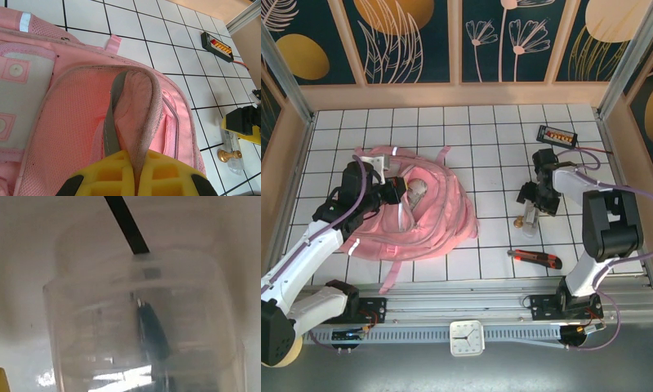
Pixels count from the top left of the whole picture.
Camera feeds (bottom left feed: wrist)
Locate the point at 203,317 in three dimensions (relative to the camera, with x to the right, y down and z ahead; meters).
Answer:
(0.018, 0.006, 0.094)

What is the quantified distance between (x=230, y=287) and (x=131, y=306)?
25 millimetres

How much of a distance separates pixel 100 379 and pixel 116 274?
26 mm

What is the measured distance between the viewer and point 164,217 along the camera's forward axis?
0.087m

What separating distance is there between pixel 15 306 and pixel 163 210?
4.9cm

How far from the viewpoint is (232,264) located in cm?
9.0

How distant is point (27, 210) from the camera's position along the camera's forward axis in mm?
91

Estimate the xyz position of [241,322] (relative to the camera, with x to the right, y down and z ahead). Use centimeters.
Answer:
(2.9, 0.7, 9.8)

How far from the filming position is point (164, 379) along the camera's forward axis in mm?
91

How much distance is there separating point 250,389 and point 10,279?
0.072 meters

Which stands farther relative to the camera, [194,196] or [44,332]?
[44,332]

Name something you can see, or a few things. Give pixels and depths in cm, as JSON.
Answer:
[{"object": "school supplies", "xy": [141, 338], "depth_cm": 9.3}]

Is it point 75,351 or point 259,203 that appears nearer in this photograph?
point 259,203

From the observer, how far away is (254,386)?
10.6 cm

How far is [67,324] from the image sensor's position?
0.104m

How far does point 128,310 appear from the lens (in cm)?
9.5

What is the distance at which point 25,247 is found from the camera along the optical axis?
0.315 feet
